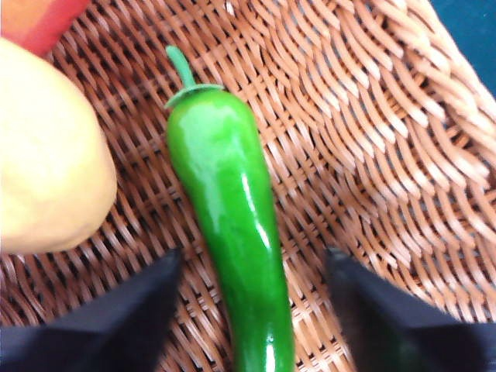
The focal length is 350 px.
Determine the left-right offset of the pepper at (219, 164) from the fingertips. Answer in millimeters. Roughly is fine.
left by 12
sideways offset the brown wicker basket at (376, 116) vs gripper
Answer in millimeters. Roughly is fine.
right by 46
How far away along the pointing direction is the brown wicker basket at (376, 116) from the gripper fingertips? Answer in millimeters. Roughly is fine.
19
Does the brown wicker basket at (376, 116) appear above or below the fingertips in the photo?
above
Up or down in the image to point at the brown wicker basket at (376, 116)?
up
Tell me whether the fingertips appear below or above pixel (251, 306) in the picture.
above
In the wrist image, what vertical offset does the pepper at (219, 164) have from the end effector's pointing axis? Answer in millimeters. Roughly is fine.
up by 36
